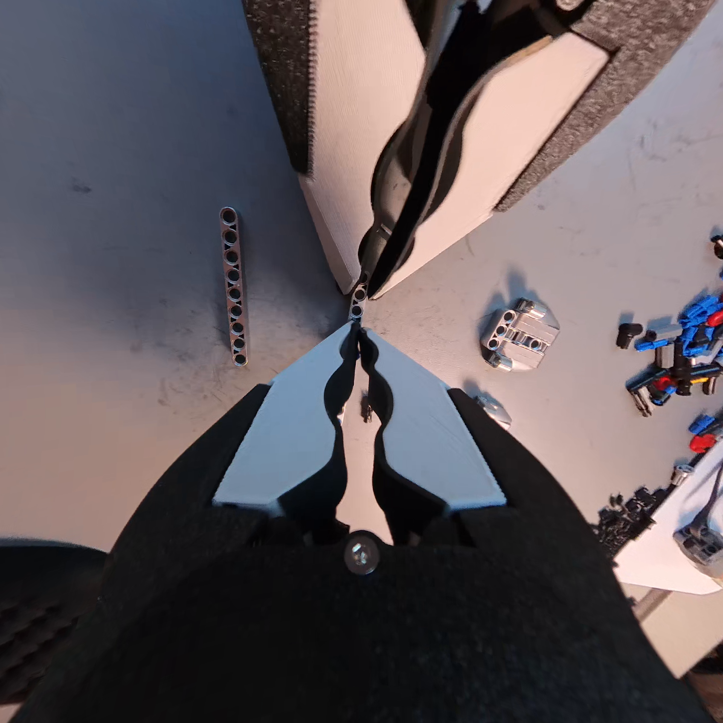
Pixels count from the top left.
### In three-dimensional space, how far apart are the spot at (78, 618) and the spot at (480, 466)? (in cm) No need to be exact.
around 26 cm

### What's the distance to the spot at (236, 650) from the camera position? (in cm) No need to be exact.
around 4 cm

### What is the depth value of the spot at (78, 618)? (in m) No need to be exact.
around 0.18 m

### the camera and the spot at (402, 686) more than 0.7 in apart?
yes

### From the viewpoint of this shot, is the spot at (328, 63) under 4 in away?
yes

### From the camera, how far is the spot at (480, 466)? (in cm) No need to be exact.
around 7 cm

